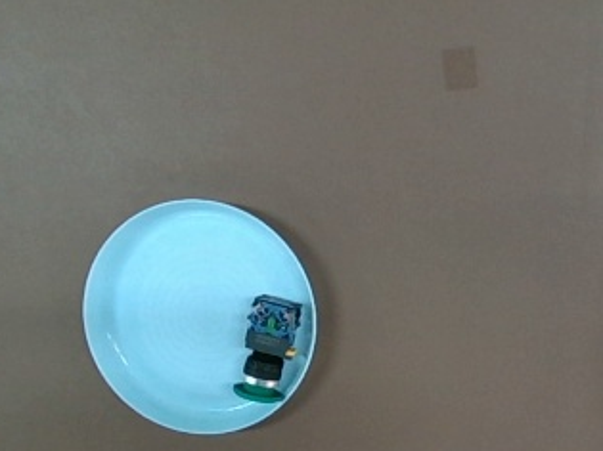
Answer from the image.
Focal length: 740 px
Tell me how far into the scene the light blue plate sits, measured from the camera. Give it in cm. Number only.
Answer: 58.1
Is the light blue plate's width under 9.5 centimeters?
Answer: No.
